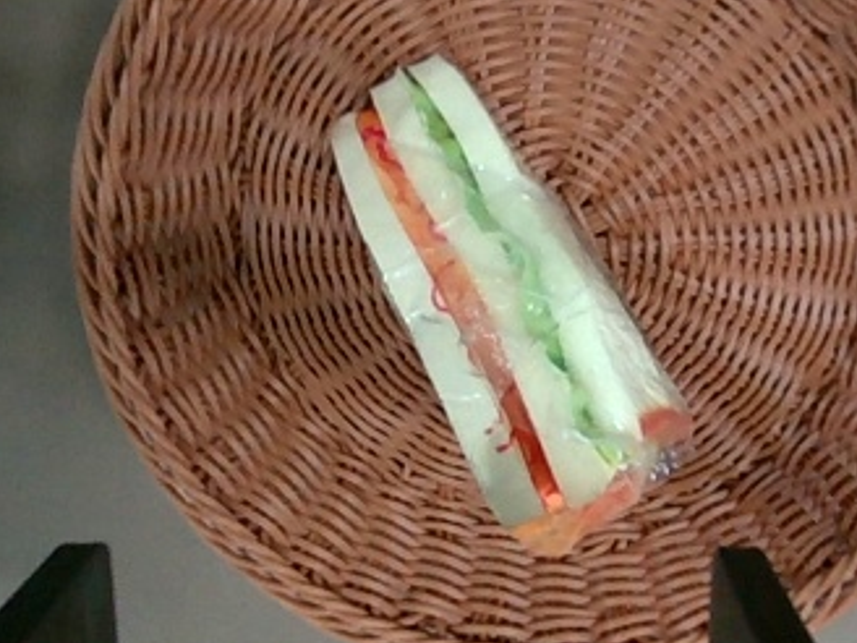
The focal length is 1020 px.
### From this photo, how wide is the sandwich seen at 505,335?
about 5.3 centimetres

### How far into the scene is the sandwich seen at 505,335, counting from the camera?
about 25.8 centimetres

